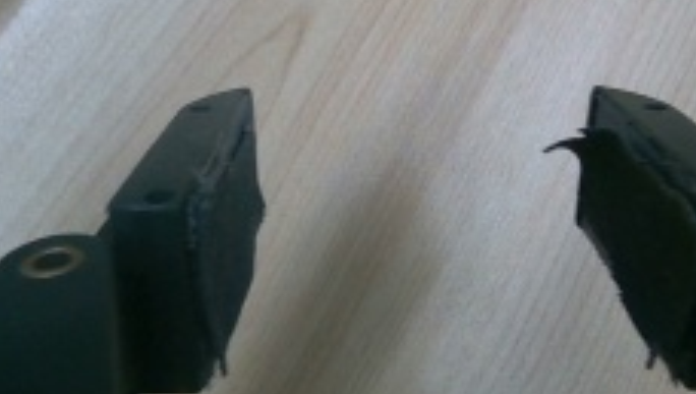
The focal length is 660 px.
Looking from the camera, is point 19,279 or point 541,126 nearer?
point 19,279

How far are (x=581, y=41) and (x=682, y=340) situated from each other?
9.1 cm

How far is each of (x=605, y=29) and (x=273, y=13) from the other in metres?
0.08

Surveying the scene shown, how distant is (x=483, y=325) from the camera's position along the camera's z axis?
140mm

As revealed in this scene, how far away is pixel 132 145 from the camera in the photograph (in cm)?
13.3

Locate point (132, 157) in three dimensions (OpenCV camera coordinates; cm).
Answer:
(-4.3, -0.8, 13.3)

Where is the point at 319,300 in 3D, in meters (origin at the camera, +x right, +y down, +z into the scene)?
(-0.006, 0.021, 0.136)

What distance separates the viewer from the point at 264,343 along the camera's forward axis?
0.437ft

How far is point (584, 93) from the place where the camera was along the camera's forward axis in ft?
0.49

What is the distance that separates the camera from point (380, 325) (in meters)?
0.14

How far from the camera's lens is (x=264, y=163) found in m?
0.14

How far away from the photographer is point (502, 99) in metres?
0.15

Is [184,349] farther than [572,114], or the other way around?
[572,114]

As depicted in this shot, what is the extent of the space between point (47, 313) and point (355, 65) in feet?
0.30

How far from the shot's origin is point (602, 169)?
0.316 feet

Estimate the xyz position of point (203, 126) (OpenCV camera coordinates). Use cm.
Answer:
(-2.1, -1.0, 9.4)

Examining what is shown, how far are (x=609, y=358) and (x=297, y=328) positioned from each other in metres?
0.07

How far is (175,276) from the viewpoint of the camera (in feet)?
0.25

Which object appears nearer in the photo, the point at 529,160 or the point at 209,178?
the point at 209,178
